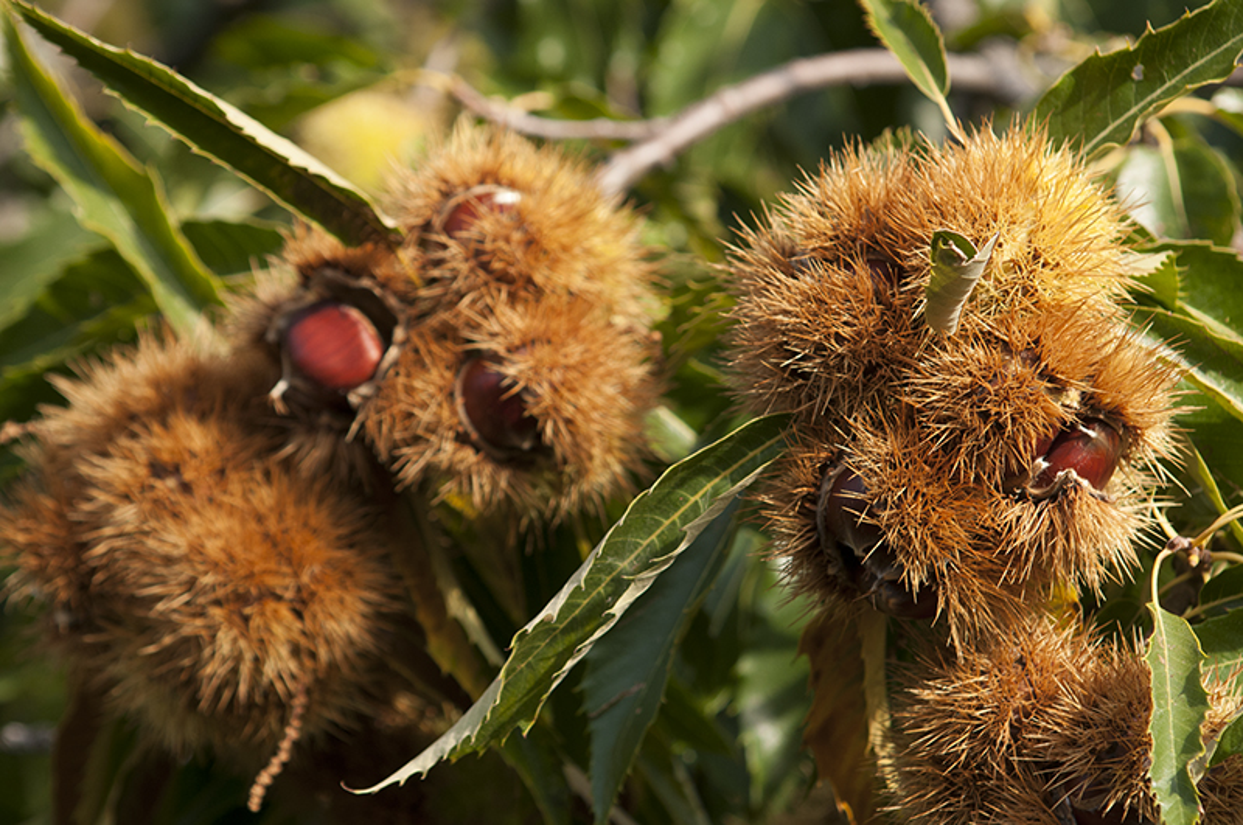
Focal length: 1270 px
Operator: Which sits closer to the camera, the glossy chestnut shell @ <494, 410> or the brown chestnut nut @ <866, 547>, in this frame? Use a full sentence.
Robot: Looking at the glossy chestnut shell @ <494, 410> and the brown chestnut nut @ <866, 547>, what sits nearer the lens is the brown chestnut nut.
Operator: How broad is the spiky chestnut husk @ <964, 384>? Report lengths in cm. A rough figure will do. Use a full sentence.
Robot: The real width of the spiky chestnut husk @ <964, 384> is roughly 9 centimetres.
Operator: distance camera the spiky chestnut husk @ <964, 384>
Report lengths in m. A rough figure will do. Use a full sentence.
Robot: Along the camera's viewing axis, the spiky chestnut husk @ <964, 384> is 0.23 metres out.
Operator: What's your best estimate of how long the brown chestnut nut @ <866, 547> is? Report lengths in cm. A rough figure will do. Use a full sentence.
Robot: End to end, the brown chestnut nut @ <866, 547> spans about 3 centimetres.
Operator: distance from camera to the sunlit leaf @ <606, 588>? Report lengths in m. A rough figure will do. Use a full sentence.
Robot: From where the picture was taken, the sunlit leaf @ <606, 588> is about 0.25 metres away.
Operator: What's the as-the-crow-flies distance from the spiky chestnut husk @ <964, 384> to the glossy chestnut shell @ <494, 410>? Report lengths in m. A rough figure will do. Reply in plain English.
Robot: Straight-line distance, the spiky chestnut husk @ <964, 384> to the glossy chestnut shell @ <494, 410>: 0.11 metres.
